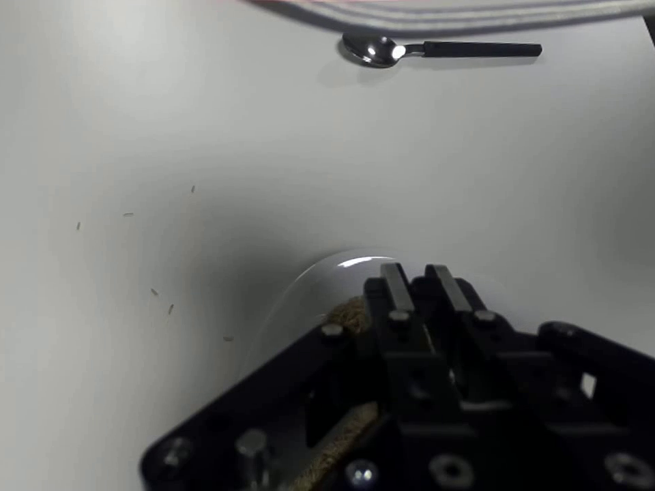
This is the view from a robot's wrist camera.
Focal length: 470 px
Query: Please report the distance between the lens and the black-handled spoon at (482, 48).
Result: Around 44.7 cm.
Query: Please report the distance between the lens and point (550, 118).
Result: Around 42.1 cm.
Query: Please report the distance between the lens and point (65, 379).
Result: Around 32.6 cm.
Query: Please report the distance between the lens and point (406, 136).
Result: Around 41.1 cm.
Query: Please report the distance between the lens and point (4, 309).
Result: Around 34.6 cm.
Query: Please report the distance between the lens and point (492, 78).
Result: Around 43.9 cm.
Query: What's the depth to point (227, 217)?
Result: Approximately 37.8 cm.
